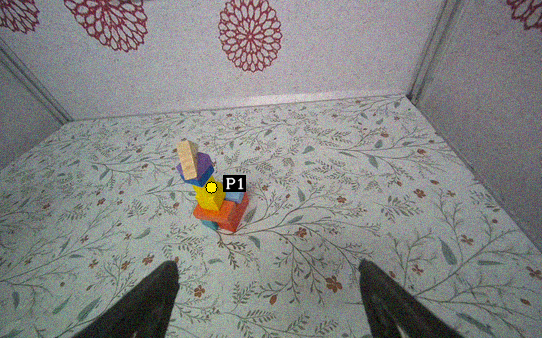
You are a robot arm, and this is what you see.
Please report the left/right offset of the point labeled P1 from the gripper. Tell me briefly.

Close to 0.08 metres to the left.

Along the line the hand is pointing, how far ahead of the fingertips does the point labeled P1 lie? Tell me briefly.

Around 0.16 metres forward.

